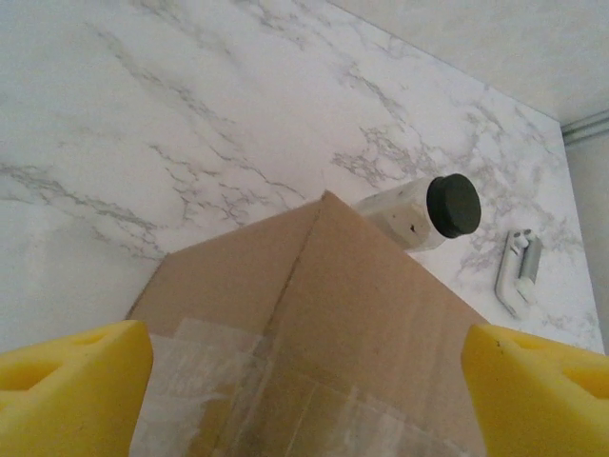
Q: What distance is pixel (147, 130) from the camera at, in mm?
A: Somewhere near 242 mm.
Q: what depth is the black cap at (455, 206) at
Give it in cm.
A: It's roughly 24.1 cm from the lens.
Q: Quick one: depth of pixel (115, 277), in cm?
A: 21.6 cm or so.
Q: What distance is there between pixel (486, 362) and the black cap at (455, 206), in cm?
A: ~17.3 cm
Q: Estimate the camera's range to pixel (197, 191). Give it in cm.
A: It's 25.5 cm away.
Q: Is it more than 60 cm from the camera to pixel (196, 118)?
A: No.
